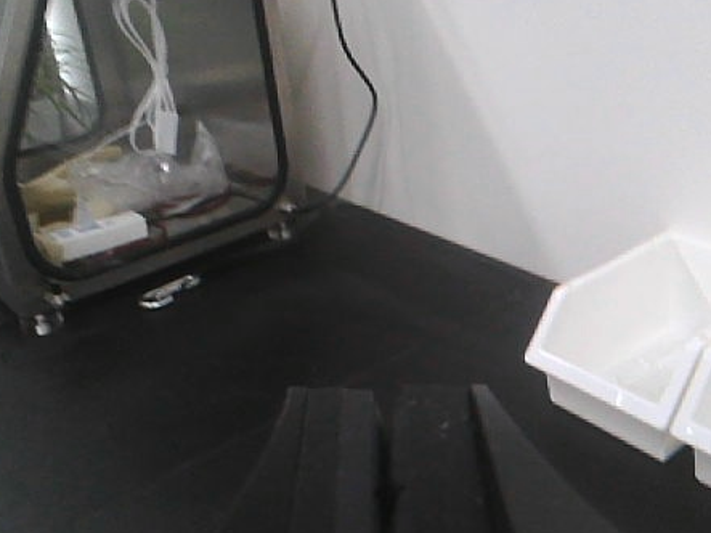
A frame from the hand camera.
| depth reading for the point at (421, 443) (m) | 0.101 |
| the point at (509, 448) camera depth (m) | 0.098 |
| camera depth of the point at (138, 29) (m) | 1.038 |
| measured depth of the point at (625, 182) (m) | 0.907 |
